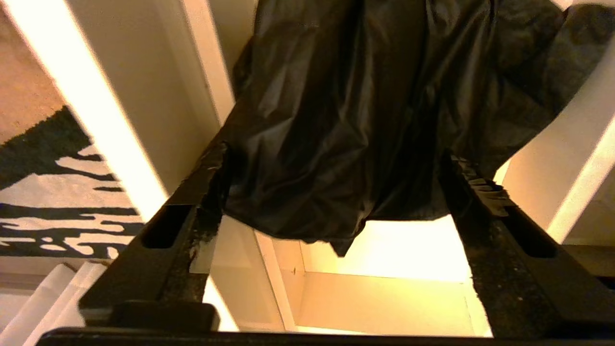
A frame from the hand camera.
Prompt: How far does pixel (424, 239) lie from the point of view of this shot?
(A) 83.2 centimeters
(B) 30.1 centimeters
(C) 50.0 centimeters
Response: B

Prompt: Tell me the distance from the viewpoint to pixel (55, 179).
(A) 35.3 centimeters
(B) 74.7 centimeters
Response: B

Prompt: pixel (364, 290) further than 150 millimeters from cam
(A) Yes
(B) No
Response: A

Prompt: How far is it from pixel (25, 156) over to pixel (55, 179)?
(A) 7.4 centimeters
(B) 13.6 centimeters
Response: A

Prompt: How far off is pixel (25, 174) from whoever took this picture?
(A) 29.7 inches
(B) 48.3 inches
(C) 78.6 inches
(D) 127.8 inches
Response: A

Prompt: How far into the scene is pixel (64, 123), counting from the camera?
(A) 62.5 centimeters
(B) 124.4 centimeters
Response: A

